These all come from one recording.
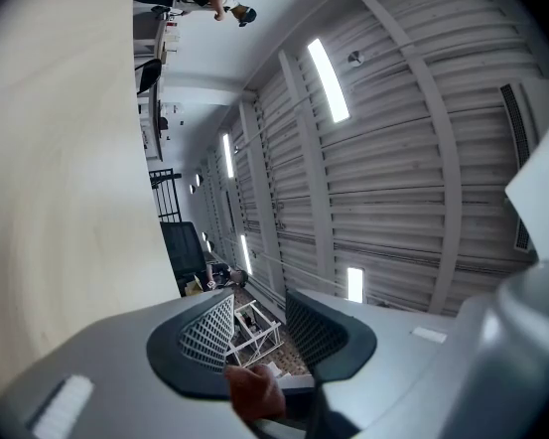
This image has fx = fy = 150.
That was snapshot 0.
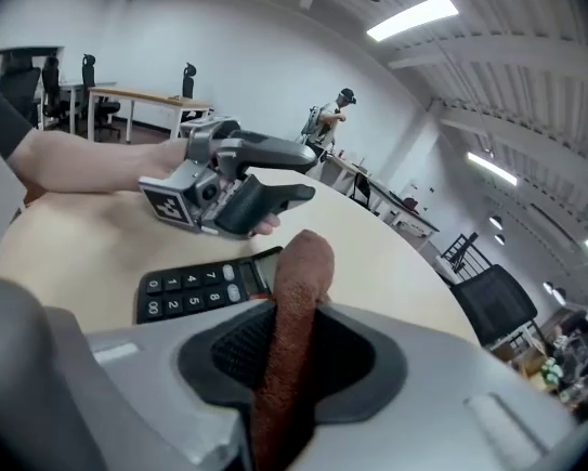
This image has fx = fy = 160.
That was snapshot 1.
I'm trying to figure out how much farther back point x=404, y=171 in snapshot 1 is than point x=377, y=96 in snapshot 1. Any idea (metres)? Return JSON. {"answer_m": 0.76}
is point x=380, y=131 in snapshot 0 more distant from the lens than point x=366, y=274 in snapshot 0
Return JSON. {"answer": false}
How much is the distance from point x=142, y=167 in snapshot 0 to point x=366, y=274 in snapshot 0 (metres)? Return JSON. {"answer_m": 2.77}
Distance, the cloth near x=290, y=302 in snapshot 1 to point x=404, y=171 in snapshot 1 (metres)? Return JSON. {"answer_m": 4.04}
